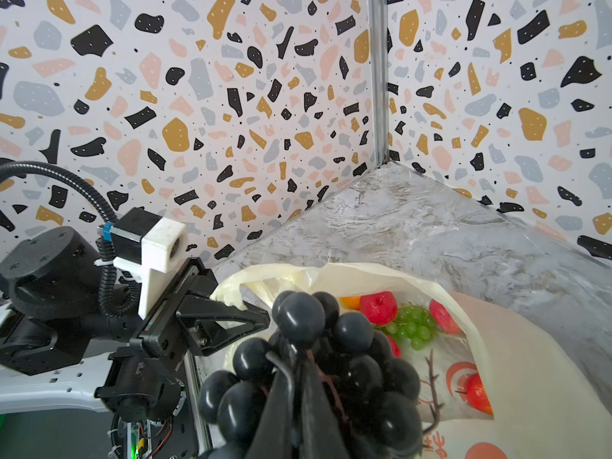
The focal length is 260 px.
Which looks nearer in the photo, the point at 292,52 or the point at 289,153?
the point at 292,52

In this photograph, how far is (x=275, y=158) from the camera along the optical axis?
68.2 cm

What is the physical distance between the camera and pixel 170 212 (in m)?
0.612

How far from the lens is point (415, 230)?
0.605 m

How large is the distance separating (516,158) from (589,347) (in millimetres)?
325

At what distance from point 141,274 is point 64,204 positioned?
0.465m

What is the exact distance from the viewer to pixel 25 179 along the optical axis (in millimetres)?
452

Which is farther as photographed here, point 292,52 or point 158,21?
point 292,52

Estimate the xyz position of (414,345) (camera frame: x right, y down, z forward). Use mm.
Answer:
(177, 177, 430)

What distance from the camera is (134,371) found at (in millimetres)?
366

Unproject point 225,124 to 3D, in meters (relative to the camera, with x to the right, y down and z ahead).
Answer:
(-0.186, -0.226, 0.582)

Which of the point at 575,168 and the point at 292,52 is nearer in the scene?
the point at 575,168

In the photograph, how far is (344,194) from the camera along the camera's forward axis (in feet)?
2.461

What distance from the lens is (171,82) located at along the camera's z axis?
0.498 metres

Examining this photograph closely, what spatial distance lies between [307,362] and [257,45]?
61.7cm

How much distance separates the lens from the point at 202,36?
1.601 ft

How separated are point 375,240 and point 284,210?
29.0 cm
